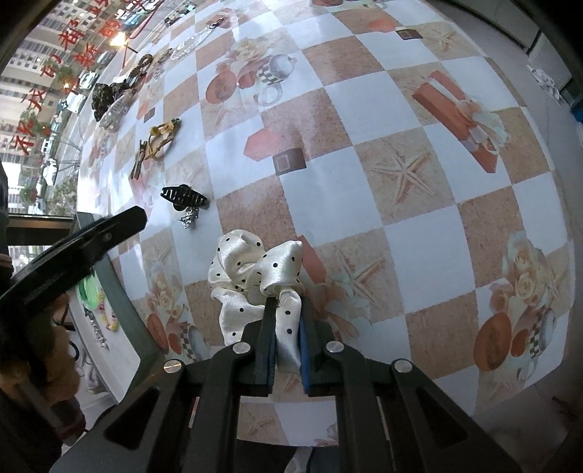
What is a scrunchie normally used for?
It is used for tying back hair.
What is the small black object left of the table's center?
It looks like a black hair claw clip.
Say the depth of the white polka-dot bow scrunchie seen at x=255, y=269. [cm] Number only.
12.5
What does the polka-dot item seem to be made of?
It seems to be made of soft fabric.
